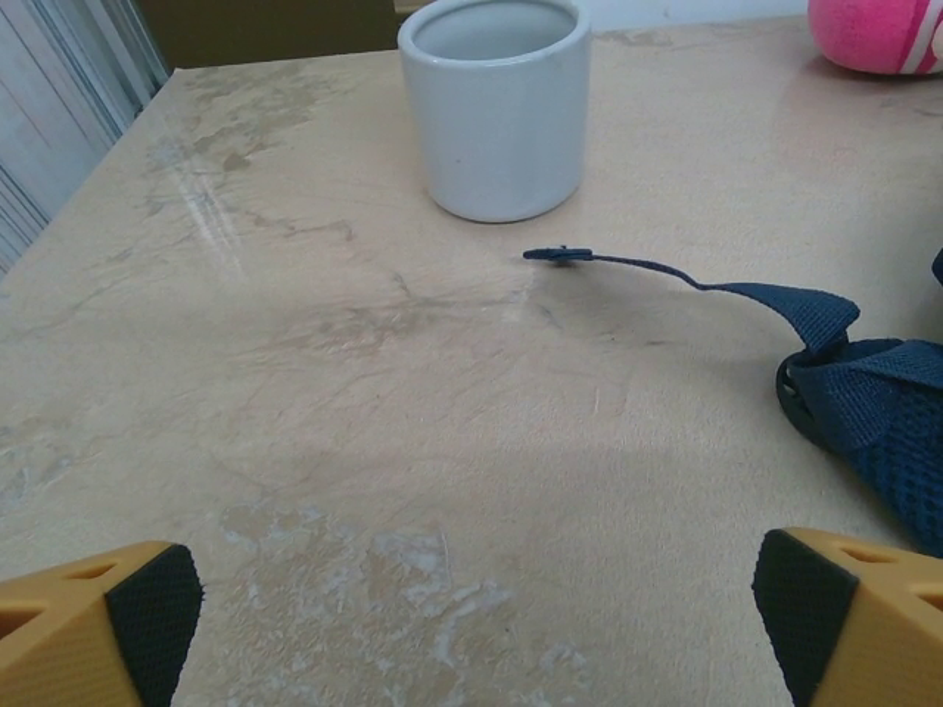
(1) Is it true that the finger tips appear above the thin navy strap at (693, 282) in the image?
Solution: No.
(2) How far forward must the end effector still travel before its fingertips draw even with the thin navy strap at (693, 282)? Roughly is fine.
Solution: The thin navy strap at (693, 282) is 0.14 m ahead.
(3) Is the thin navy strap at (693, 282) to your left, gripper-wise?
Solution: No
